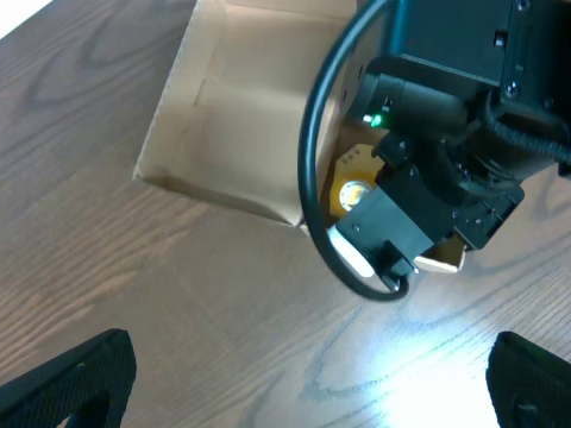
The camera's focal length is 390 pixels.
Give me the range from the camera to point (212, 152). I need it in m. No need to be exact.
0.45 metres
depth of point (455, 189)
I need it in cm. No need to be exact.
24 centimetres
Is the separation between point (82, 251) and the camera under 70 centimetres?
yes
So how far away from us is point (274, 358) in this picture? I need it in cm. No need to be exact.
41 centimetres
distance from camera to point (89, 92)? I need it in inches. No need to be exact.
19 inches
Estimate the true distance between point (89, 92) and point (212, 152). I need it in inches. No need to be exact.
7 inches
